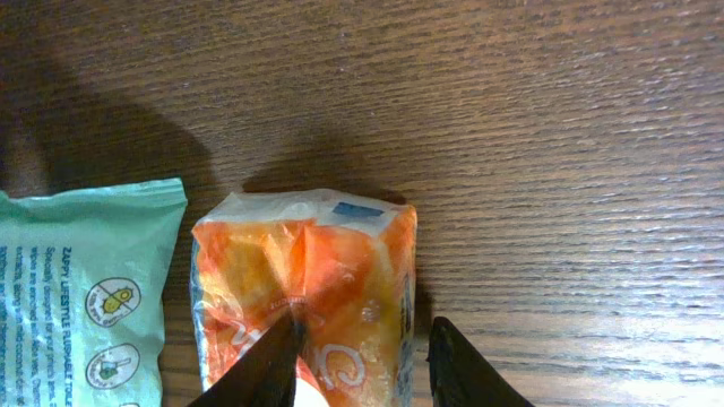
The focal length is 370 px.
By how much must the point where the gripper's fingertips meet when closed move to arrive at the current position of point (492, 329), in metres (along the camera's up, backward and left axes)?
(0.001, -0.002, -0.036)

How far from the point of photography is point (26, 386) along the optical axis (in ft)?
0.296

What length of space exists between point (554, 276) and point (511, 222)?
0.017m

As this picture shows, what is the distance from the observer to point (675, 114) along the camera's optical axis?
0.251ft

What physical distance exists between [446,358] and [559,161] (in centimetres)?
5.1

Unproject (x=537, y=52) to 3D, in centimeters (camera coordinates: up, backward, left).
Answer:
(3.3, -7.9, -3.9)

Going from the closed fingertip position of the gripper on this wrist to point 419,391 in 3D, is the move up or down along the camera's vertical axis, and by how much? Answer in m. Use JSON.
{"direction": "down", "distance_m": 0.021}

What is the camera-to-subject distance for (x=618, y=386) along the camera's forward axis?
9.3cm

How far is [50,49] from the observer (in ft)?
0.350

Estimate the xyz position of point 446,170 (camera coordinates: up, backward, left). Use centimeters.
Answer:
(0.8, -9.0, -2.1)

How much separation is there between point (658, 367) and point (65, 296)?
14.8 cm

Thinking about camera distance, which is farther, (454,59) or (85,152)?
(85,152)

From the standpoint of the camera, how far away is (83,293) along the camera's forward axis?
0.092 meters

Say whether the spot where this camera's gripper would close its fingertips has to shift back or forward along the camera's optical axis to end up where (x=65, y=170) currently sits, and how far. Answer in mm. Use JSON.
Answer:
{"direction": "forward", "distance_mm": 21}

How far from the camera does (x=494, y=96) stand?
8.4cm

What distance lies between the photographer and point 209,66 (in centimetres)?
9.7

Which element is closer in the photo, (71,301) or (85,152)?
(71,301)

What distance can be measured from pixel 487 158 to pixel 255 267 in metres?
0.060

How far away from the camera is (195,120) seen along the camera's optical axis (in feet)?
0.334

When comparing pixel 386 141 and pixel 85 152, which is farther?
pixel 85 152

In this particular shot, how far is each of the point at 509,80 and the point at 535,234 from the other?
0.037 metres

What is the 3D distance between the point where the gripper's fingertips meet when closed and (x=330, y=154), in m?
0.048

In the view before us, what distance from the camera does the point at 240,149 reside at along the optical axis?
10.1 centimetres

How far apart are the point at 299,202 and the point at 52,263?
0.063m

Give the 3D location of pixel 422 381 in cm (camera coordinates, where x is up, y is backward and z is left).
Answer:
(-5.2, -10.6, -1.8)
